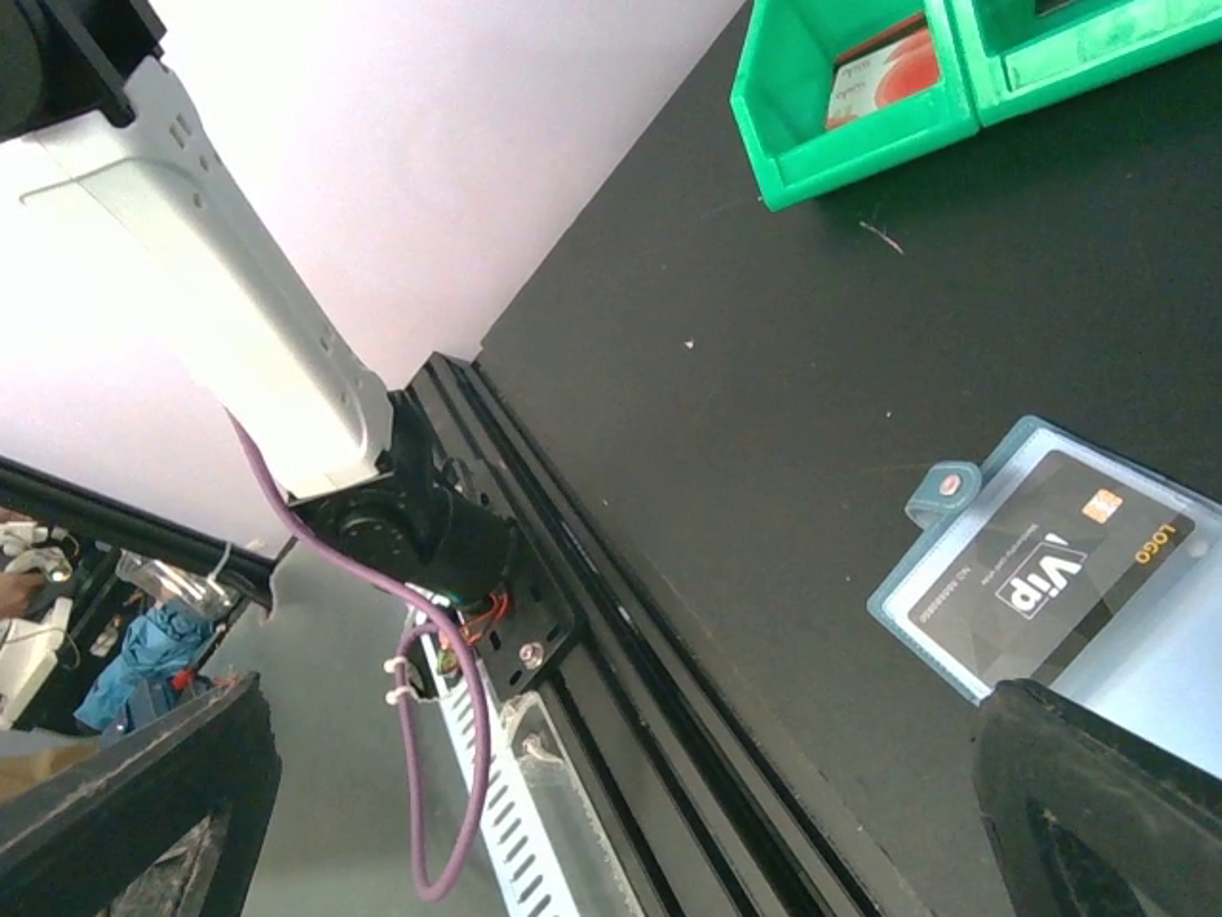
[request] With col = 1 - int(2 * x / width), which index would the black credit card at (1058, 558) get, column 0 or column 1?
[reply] Column 0
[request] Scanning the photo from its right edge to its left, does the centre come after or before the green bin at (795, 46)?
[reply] After
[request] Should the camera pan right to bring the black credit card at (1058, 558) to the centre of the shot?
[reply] Yes
